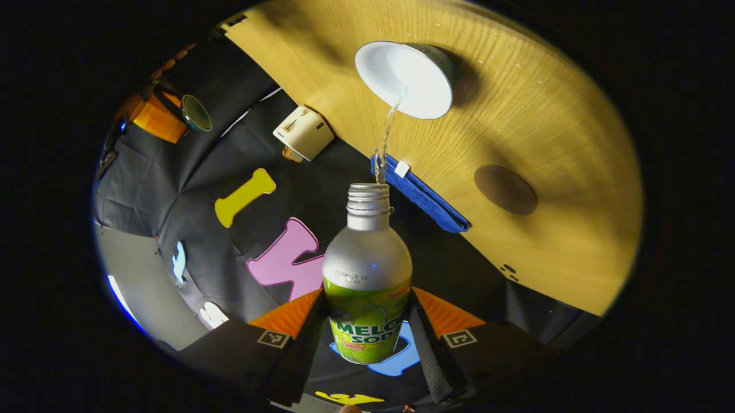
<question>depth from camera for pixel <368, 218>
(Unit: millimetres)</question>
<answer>The camera is 112mm from pixel <368, 218>.</answer>
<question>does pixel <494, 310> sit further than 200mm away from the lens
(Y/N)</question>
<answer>Y.</answer>
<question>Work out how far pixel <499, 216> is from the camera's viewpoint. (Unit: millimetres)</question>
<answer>The camera is 271mm from pixel <499, 216>.</answer>
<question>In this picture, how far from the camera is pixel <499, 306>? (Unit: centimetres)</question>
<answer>The camera is 46.3cm from pixel <499, 306>.</answer>
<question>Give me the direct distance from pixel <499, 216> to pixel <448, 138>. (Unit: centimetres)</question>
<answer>Somewhere around 19.0cm.</answer>
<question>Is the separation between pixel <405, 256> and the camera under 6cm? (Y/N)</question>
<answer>N.</answer>
